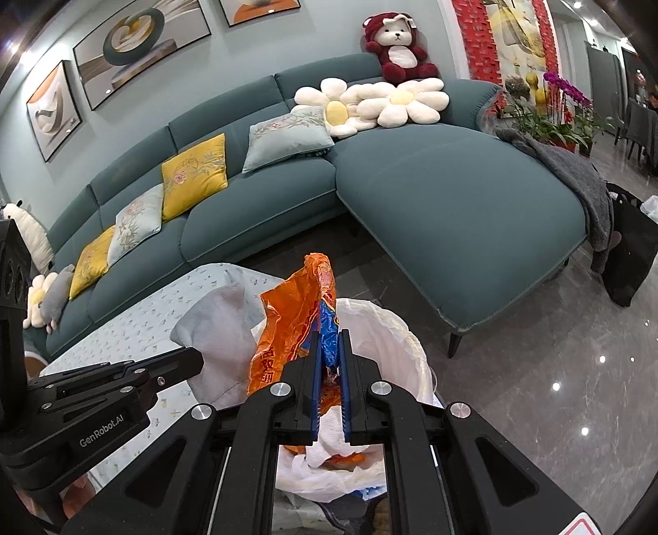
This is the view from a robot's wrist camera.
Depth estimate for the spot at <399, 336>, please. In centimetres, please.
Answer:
28.1
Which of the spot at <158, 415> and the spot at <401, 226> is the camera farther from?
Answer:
spot at <401, 226>
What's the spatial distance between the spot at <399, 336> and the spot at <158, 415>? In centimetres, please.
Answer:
38.9
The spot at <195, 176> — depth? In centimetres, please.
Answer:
103.8
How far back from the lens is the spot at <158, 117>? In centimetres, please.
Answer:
110.0
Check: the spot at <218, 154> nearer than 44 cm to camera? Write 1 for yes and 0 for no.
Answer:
0
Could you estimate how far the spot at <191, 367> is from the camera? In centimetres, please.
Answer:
13.7
